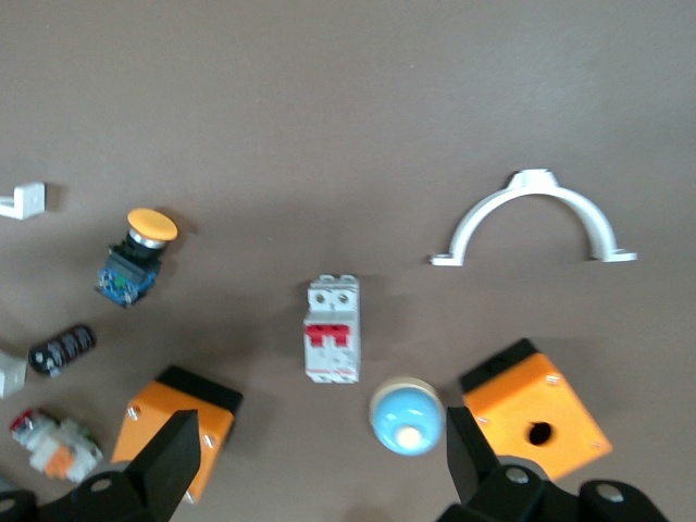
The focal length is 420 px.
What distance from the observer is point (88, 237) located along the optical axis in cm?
36.6

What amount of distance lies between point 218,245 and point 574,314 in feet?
1.006

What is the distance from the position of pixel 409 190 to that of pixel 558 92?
0.428 ft

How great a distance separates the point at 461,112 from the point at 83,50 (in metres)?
0.301

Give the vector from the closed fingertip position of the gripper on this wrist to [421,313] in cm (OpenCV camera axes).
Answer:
(7.1, -1.6, 19.6)

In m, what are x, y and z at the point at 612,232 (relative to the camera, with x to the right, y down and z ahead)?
(0.208, -0.024, 0.332)

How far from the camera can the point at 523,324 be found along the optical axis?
14.00 inches

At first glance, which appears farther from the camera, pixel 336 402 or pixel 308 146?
pixel 336 402

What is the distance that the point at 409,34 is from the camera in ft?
1.013

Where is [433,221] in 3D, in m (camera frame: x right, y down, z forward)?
(0.067, -0.033, 0.340)

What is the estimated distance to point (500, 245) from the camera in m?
0.341

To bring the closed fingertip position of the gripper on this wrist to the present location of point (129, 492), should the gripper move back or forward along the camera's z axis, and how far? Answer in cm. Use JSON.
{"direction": "back", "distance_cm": 6.2}

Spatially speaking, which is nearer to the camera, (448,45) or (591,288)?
(448,45)

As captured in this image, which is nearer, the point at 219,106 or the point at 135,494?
the point at 135,494

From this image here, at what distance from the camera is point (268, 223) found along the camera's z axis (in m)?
0.351

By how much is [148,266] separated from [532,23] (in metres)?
0.350

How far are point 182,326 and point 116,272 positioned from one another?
7.5cm

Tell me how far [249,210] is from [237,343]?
0.121 metres

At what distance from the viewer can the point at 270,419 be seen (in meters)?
0.397

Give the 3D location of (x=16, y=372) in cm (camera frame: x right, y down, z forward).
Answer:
(-31.5, 10.4, 39.3)

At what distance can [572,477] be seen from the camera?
15.32 inches

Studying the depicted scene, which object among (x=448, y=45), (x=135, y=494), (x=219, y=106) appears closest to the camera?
(x=135, y=494)

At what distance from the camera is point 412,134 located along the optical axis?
0.326 m

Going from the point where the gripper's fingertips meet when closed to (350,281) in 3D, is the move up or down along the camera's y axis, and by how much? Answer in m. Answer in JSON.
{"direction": "up", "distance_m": 0.045}

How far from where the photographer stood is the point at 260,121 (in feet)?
1.088

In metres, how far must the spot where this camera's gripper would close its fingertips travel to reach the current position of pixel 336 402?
0.234

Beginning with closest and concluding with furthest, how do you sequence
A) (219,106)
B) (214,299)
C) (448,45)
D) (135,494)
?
1. (135,494)
2. (448,45)
3. (219,106)
4. (214,299)
